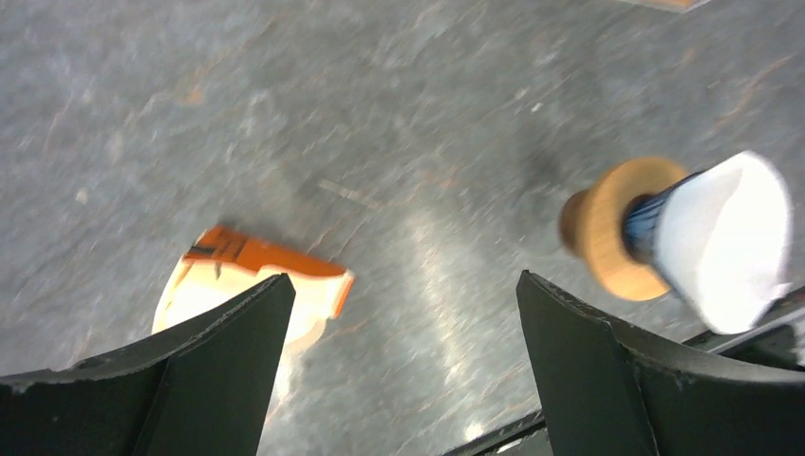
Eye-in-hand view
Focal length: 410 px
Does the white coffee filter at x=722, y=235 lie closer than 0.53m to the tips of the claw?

yes

